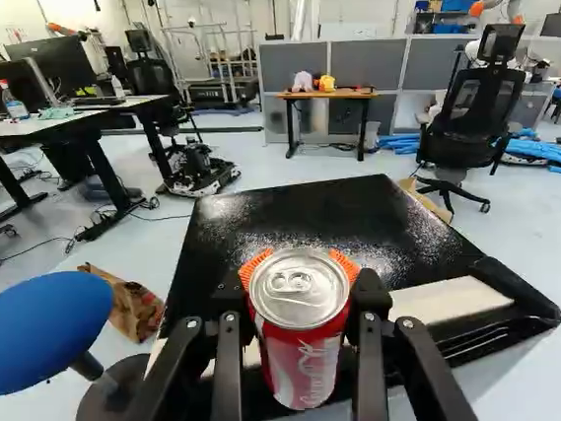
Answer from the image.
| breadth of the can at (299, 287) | 5 centimeters |
